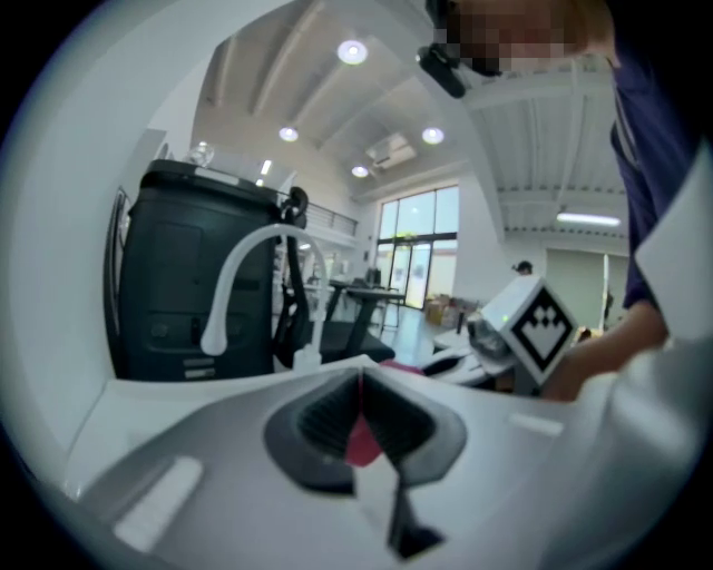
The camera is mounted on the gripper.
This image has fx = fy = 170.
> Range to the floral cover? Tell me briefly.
I can't answer that: there isn't a floral cover in the photo.
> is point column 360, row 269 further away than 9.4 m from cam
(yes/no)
No
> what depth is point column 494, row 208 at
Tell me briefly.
The distance from the camera to point column 494, row 208 is 2.21 m.
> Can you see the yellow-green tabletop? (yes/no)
No
